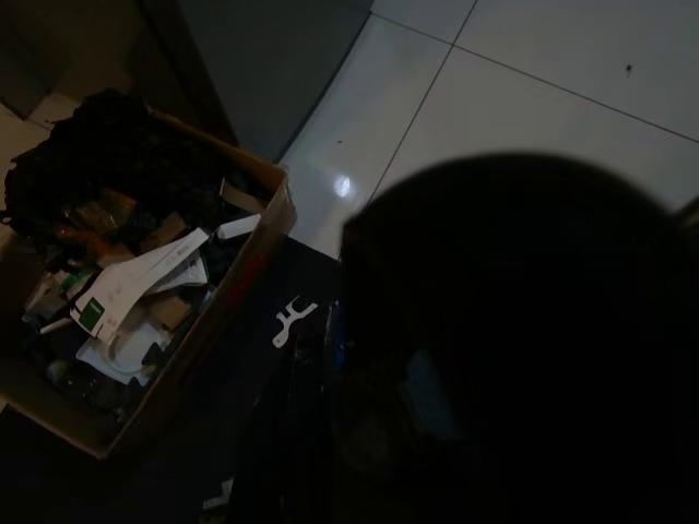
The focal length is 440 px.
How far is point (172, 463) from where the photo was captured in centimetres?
70.9

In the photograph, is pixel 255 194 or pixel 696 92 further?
pixel 696 92

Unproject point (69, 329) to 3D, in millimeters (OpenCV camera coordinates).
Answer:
(-386, 90, 605)

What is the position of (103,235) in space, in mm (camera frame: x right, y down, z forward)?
(-336, -40, 600)

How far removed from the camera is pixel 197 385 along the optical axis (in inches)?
29.13

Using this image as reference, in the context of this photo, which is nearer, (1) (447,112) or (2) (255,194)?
(2) (255,194)

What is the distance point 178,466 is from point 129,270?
34.1 centimetres

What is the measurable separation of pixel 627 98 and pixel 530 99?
0.202m

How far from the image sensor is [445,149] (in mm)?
883

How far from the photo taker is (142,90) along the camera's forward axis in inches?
25.74

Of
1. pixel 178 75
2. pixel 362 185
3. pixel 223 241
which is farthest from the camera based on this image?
pixel 362 185

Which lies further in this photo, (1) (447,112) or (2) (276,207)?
(1) (447,112)

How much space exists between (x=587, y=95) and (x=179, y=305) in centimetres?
89.2

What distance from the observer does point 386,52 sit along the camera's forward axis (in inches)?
37.04

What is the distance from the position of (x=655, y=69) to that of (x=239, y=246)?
0.939 metres

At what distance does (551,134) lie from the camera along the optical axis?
0.887m

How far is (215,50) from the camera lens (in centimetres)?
51.9

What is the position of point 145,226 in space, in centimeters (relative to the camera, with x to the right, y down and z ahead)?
(-27.9, -5.2, 60.5)

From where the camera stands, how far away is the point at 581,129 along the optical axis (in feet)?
2.914

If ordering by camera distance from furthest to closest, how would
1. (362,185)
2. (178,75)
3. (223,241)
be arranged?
1. (362,185)
2. (223,241)
3. (178,75)

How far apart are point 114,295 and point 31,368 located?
0.220 meters

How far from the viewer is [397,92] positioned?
36.12 inches

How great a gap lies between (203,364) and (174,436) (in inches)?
4.97
